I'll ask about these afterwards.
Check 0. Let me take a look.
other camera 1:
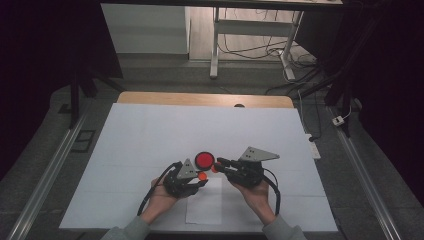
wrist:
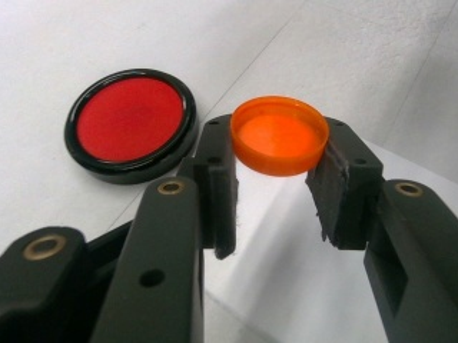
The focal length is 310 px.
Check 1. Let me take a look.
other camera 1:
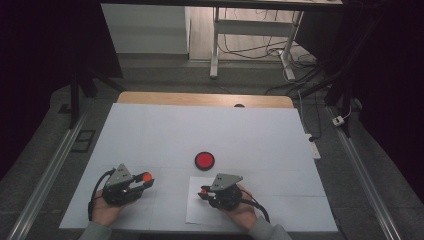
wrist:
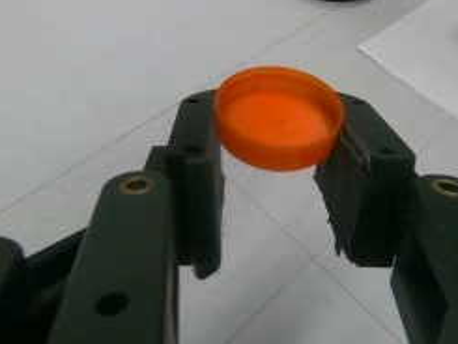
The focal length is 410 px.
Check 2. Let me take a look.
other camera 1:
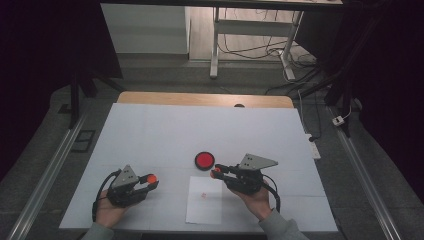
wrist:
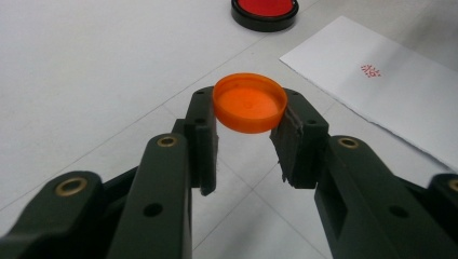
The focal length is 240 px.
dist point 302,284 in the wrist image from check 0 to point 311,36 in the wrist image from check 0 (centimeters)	16
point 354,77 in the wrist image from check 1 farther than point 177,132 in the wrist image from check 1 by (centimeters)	11
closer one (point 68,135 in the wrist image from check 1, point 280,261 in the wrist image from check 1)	point 280,261 in the wrist image from check 1
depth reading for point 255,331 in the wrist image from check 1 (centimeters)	14
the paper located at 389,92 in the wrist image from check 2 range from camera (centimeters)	19
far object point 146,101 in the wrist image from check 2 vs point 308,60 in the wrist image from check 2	point 308,60 in the wrist image from check 2
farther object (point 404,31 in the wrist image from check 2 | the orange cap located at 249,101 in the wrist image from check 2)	point 404,31 in the wrist image from check 2
